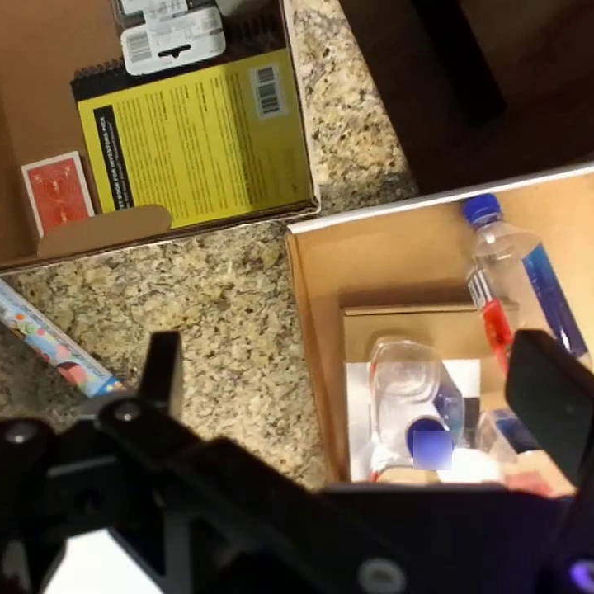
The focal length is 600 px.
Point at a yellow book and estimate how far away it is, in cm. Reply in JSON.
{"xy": [200, 139], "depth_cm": 56.9}
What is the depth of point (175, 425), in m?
0.111
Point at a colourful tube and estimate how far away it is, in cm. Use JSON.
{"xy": [48, 333], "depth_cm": 65.2}
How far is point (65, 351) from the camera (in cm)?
65.1
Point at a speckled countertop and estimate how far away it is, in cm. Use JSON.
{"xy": [233, 331], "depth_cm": 64.6}
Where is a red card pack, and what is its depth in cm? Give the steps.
Pixel: (57, 192)
Opposite edges: (29, 202), (86, 186)
Apparent size = √((86 - 29)² + (202 - 186)²) = 59 px
Real size ≈ 6.5 cm
Distance from the camera = focal length · real size / apparent size = 600 · 6.5 / 59 = 66.1 cm
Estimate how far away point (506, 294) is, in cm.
51.8
